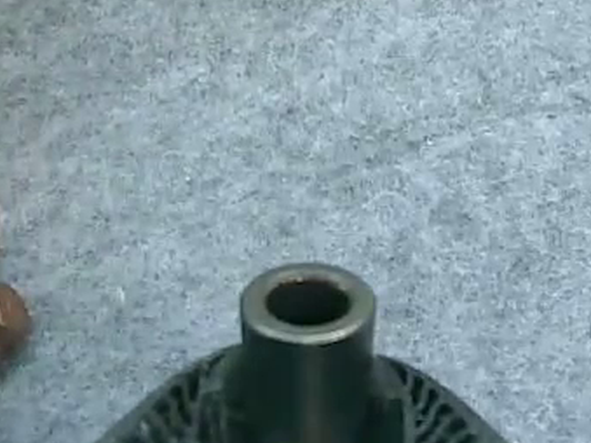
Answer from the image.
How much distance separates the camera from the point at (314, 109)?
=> 8.6 in.
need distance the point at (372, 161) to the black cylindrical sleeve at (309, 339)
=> 4.4 in.
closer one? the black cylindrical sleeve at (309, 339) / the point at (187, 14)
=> The black cylindrical sleeve at (309, 339).
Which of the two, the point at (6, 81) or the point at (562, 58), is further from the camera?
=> The point at (6, 81).
